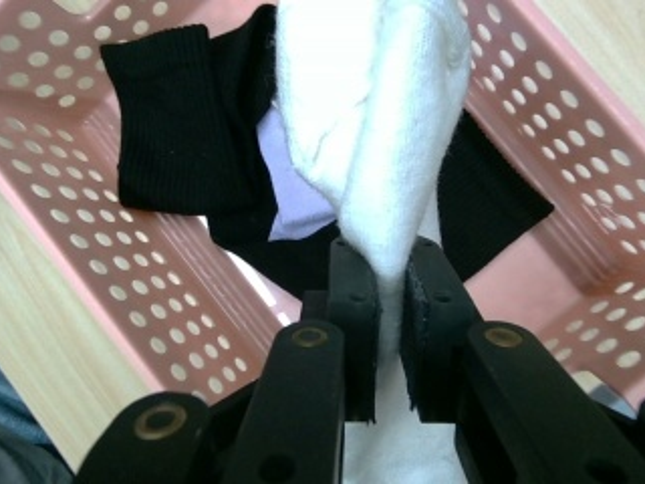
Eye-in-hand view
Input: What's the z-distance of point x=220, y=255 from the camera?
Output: I'd say 26.0 centimetres.
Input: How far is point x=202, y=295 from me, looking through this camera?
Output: The depth is 25.3 centimetres.
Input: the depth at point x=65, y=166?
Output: That's 23.3 centimetres.
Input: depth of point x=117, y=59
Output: Roughly 23.0 centimetres.
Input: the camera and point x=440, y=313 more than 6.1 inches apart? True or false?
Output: false
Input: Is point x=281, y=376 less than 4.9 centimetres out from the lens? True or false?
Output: false
